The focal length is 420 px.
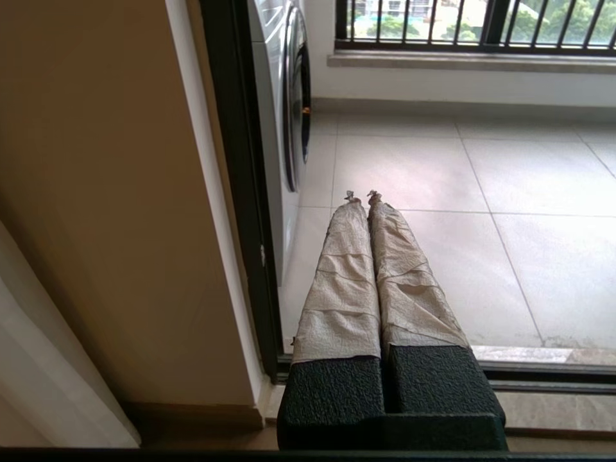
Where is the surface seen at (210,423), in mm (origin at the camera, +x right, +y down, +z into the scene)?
(-226, 446, 973)

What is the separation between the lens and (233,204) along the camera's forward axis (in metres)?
0.648

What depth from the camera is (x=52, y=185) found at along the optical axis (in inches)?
21.33

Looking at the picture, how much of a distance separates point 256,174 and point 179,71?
8.36 inches

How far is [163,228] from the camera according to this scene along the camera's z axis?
0.582 m

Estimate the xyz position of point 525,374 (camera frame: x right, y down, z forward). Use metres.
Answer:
(0.520, 0.343, 0.966)

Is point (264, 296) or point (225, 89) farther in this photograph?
point (264, 296)

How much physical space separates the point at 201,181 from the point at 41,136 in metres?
0.182

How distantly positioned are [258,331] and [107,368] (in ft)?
1.021

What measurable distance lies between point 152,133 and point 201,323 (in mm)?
366

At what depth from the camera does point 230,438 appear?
0.952 m

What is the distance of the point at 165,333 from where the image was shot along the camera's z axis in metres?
0.758

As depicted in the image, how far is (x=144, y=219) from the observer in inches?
22.53

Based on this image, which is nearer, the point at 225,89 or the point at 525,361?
the point at 225,89

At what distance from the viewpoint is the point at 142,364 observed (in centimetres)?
84.1

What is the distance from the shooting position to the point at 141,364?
2.747 ft

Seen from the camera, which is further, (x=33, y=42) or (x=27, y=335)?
(x=27, y=335)
